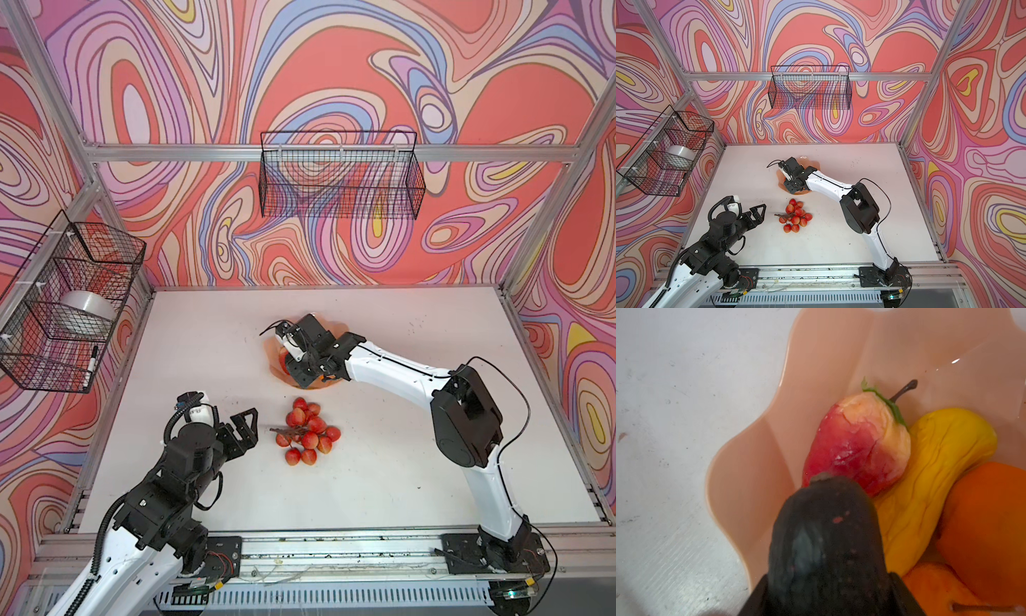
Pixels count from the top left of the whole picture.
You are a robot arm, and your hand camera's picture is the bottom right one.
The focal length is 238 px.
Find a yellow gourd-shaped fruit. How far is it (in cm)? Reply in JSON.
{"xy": [933, 475], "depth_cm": 13.7}
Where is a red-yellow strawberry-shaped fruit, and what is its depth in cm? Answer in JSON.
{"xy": [860, 445], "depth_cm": 12.4}
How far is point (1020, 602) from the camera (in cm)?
11.5
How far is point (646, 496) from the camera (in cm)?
17.5
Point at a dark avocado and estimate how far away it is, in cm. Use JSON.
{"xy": [823, 541], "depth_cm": 7.1}
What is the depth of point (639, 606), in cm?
16.5
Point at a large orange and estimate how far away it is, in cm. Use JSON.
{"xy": [1015, 533], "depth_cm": 11.5}
